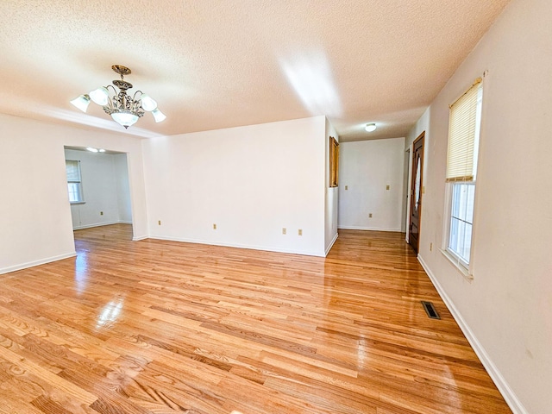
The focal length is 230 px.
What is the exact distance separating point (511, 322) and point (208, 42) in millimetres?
2716

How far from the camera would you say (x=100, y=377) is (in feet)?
4.98

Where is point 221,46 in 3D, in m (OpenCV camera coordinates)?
(-0.43, -1.27, 1.80)

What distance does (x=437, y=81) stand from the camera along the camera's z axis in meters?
2.47

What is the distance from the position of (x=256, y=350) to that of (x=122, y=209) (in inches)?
308

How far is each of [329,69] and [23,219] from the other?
4991 mm

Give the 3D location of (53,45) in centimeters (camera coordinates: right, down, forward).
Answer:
(-172, -125, 176)

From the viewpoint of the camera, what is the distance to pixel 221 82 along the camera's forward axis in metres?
2.44

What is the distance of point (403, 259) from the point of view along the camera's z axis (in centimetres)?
376

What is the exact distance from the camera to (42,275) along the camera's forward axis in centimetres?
328

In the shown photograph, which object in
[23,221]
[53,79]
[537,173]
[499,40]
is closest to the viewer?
[537,173]

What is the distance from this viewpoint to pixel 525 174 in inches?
48.2

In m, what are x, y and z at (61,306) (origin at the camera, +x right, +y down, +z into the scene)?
(-2.26, 1.05, 2.41)

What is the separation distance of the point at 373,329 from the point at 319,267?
1.48 metres

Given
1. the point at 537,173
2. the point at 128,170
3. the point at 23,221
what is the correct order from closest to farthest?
the point at 537,173 → the point at 23,221 → the point at 128,170

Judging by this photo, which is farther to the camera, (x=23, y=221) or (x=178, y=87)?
(x=23, y=221)

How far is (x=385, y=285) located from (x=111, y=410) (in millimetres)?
2722

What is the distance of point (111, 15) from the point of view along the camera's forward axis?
4.82ft

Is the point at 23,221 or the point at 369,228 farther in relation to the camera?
the point at 369,228

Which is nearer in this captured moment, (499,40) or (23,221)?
(499,40)

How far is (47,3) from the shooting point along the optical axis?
1368 millimetres

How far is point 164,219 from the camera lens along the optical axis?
5359mm

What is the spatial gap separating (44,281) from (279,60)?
4.02m
